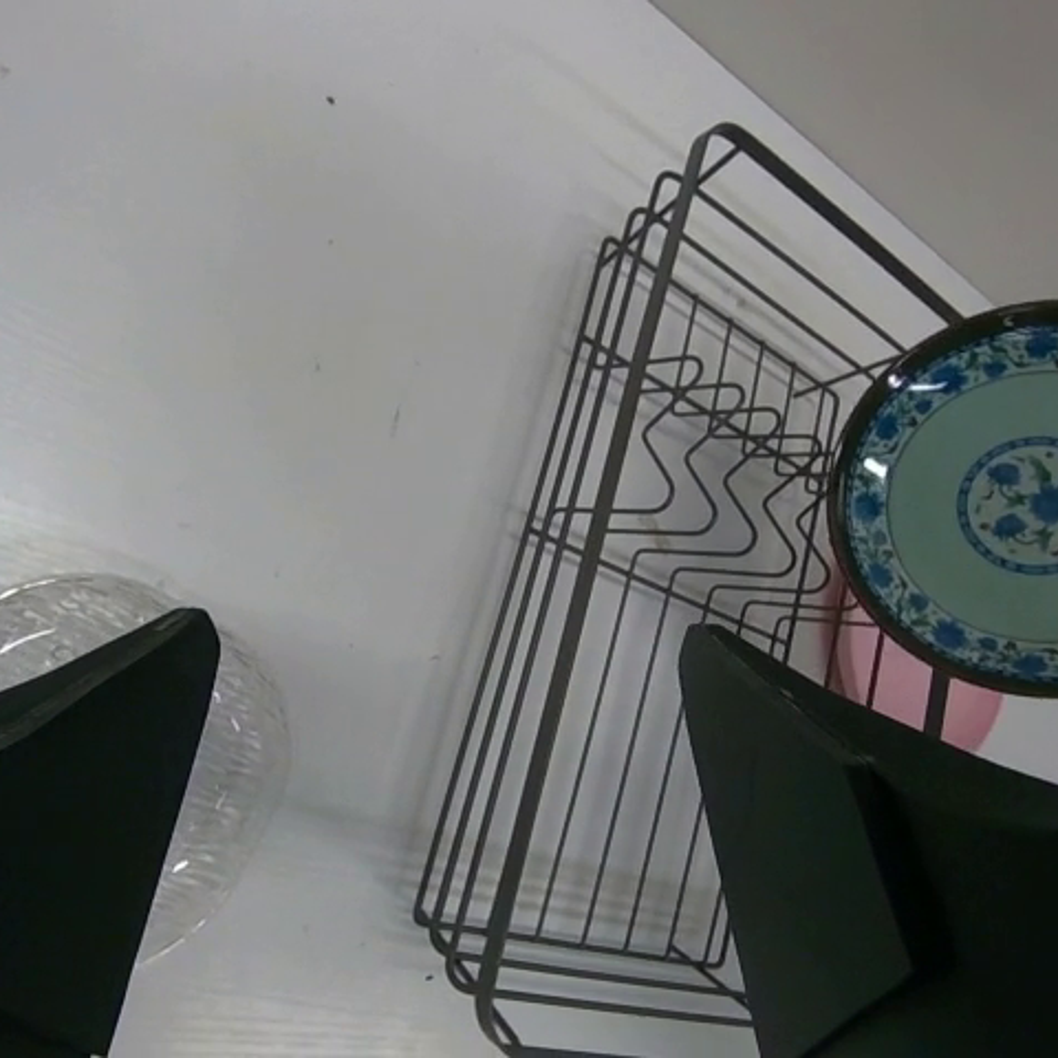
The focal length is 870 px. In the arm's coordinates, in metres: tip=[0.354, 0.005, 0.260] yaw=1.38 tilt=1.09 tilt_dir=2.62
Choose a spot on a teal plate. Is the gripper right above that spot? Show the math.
Teal plate: at (1010, 479)
Going straight down, the gripper lands at: (145, 630)
Error right in the picture ~ 0.278 m
Error up in the picture ~ 0.063 m
Picture right, in the arm's axes = (cos(yaw), sin(yaw)) = (cos(1.38), sin(1.38)) = (0.190, 0.982)
Picture up, in the arm's axes = (-sin(yaw), cos(yaw)) = (-0.982, 0.190)
Move = error right * picture right + error up * picture up = 0.278 * (0.190, 0.982) + 0.063 * (-0.982, 0.190) = (-0.009, 0.285) m
Target = tip + move = (0.354, 0.005) + (-0.009, 0.285) = (0.345, 0.290) m
Distance to move = sqrt((-0.009)**2 + 0.285**2) = 0.285 m
Lined up (within 0.02 m)? 0.285 >= 0.02, so no
